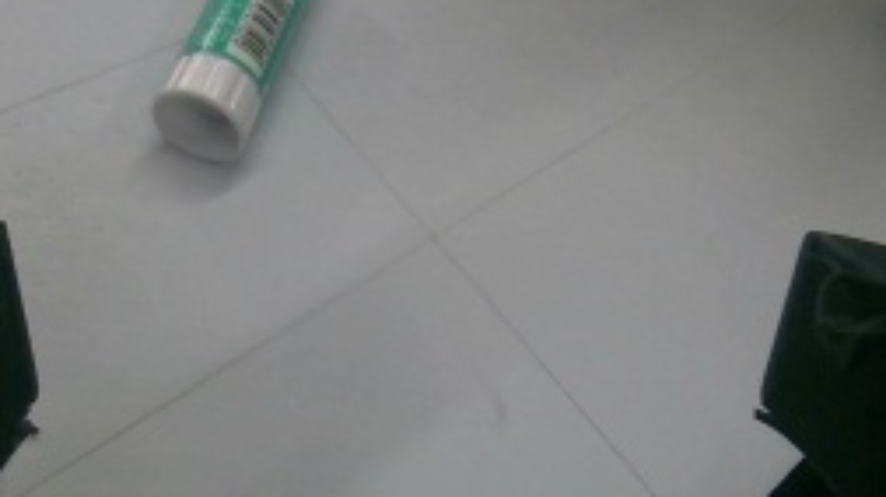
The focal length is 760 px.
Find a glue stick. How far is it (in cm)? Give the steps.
Location: (208, 103)
Edge pixels: (211, 3), (290, 42)
Size in the image = sqrt((290 - 211)^2 + (42 - 3)^2) = 88 px
Real size ≈ 2.3 cm
Distance = focal length * real size / size in the image = 760 * 2.3 / 88 = 19.9 cm
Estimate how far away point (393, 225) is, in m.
0.21
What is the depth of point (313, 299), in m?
0.20
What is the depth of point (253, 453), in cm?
17.6
